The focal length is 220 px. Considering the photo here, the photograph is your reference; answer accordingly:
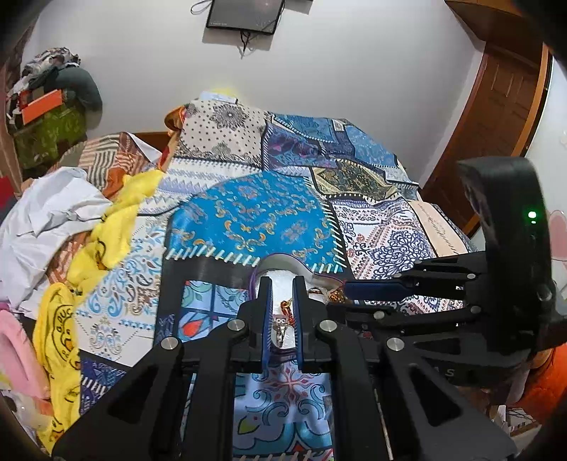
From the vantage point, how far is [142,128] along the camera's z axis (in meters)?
1.146

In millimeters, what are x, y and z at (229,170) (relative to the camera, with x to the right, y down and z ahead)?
(-128, -134, 481)

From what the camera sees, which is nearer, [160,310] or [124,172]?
[160,310]

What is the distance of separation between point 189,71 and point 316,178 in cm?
119.5

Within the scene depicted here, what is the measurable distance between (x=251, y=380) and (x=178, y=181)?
41.8cm

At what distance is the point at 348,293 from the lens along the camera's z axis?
17.5cm

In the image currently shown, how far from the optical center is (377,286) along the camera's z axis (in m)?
0.155

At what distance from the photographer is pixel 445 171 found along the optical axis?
169.8 centimetres

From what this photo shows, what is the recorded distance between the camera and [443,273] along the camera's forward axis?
125 millimetres

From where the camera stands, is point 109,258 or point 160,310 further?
point 109,258

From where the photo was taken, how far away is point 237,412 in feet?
0.399

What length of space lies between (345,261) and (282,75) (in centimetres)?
134.2

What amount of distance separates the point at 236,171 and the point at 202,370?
0.474 meters

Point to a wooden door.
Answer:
[496, 117]

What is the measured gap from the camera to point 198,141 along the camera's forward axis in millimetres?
480

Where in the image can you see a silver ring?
[281,328]

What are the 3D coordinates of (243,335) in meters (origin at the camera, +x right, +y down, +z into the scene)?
(-0.015, 0.040, 0.074)

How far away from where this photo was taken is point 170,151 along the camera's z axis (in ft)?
1.674

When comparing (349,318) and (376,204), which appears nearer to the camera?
(349,318)
